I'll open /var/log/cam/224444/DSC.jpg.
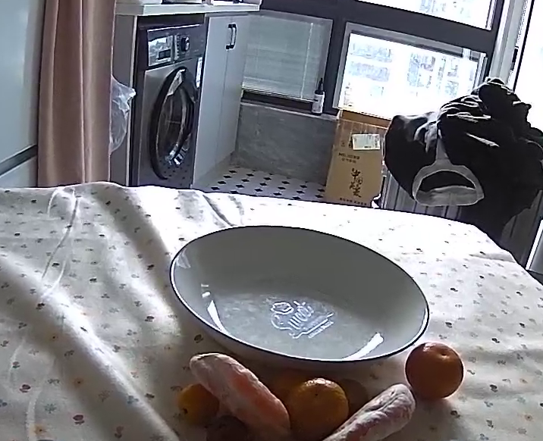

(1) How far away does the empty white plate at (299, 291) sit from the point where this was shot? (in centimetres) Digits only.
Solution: 49.1
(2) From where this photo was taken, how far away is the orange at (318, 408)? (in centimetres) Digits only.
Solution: 32.4
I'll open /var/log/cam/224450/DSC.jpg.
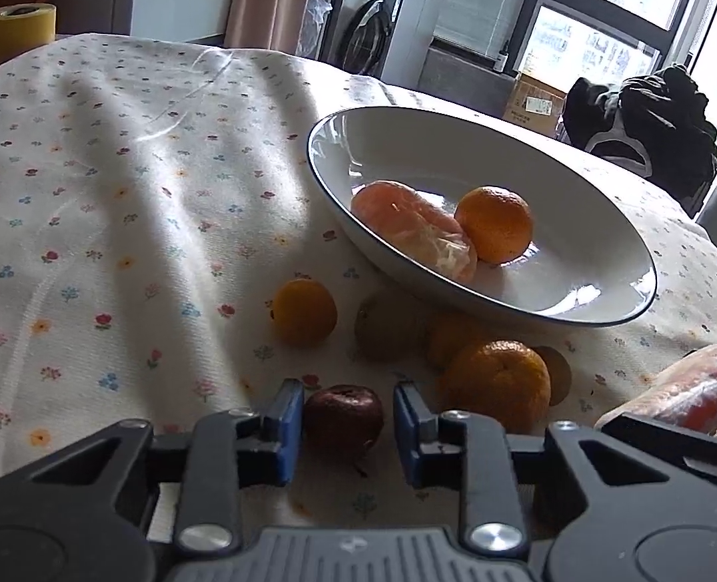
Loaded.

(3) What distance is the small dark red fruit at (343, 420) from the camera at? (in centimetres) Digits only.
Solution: 14.6
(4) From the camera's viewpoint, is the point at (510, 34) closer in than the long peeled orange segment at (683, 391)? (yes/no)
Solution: no
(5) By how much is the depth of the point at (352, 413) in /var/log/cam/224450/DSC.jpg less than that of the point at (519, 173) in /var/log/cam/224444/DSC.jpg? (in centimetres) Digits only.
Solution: 115.5
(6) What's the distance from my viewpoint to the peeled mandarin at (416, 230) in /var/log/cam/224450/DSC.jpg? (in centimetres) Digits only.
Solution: 23.4
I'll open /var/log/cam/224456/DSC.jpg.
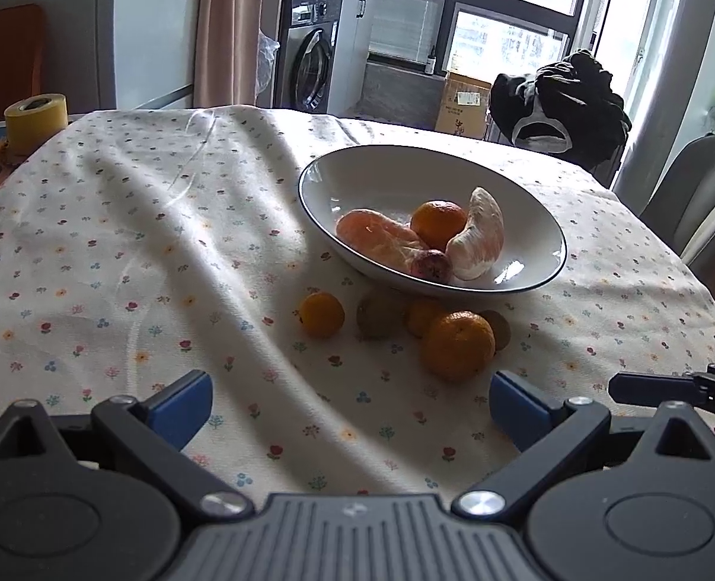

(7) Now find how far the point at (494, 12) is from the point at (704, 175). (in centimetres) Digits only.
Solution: 191.5
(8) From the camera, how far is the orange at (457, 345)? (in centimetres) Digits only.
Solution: 22.3
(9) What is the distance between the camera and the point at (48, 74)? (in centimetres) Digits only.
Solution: 77.4
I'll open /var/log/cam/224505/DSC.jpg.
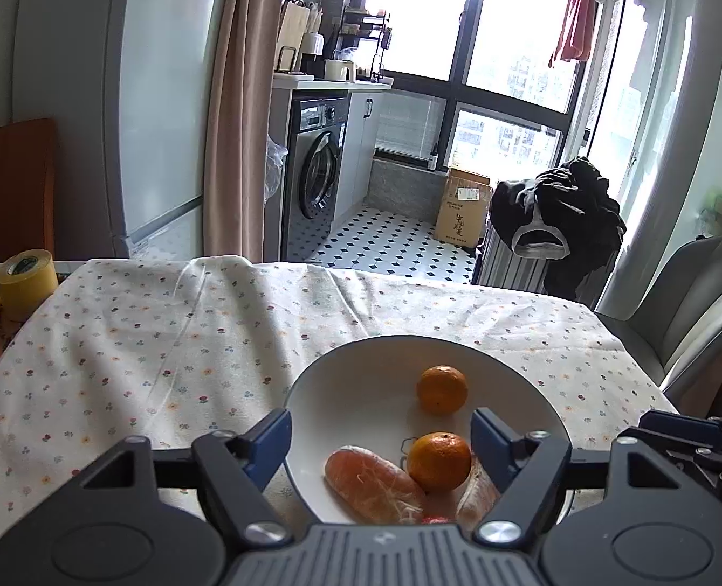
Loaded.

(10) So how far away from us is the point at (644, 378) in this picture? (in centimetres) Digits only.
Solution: 38.9
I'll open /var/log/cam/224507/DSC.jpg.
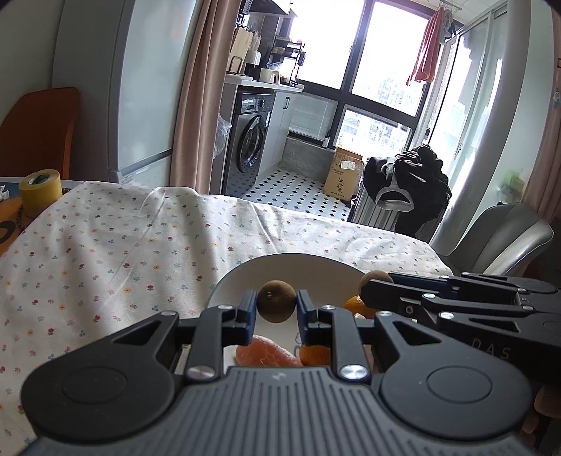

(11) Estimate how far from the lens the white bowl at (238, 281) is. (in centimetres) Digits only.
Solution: 24.5
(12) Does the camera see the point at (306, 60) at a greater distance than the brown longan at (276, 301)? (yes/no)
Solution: yes
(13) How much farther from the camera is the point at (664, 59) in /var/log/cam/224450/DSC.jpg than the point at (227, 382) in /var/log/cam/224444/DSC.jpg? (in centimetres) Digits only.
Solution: 175.7
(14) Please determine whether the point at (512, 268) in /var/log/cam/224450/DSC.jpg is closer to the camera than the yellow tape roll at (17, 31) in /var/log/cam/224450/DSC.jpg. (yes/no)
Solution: yes
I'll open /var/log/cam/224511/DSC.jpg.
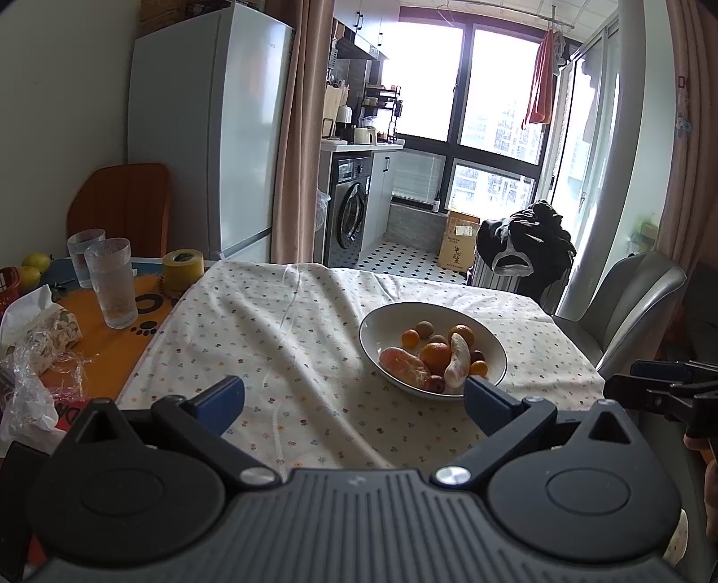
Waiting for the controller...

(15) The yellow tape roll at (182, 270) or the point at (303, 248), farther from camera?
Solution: point at (303, 248)
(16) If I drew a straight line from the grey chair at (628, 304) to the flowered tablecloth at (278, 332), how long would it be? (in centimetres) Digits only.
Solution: 127.3
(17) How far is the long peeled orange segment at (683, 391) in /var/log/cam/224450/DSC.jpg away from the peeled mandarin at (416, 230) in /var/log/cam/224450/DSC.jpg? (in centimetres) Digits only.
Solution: 14.1
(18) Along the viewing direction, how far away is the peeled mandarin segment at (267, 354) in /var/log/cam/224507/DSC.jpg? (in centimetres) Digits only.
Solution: 19.2
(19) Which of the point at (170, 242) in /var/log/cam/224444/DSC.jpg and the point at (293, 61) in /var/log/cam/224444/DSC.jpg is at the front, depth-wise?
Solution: point at (170, 242) in /var/log/cam/224444/DSC.jpg
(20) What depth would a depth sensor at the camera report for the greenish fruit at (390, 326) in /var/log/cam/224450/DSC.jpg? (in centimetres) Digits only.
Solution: 18.9
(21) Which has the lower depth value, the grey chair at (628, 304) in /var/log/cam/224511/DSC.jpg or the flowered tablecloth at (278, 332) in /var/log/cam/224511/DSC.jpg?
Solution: flowered tablecloth
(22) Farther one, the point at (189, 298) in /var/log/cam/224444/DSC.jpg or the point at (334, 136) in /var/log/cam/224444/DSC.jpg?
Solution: point at (334, 136) in /var/log/cam/224444/DSC.jpg
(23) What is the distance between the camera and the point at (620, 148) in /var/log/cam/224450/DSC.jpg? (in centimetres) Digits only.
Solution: 107.3
